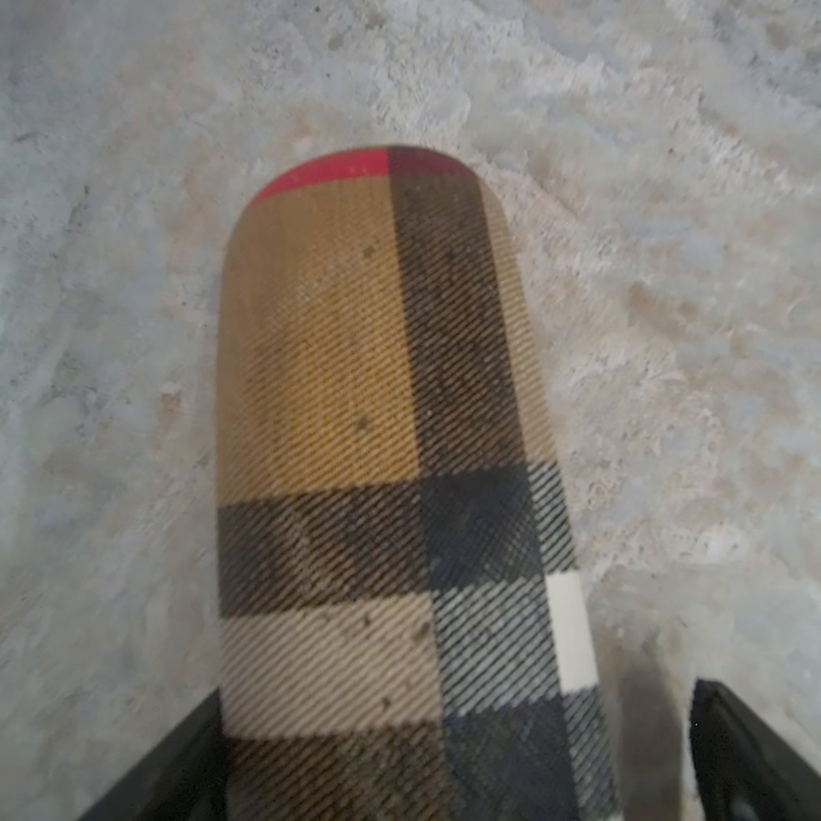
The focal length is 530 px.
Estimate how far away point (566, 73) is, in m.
0.146
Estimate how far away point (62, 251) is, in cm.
15.5
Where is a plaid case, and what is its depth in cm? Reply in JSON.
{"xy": [409, 681], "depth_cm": 7.6}
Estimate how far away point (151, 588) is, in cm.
12.6
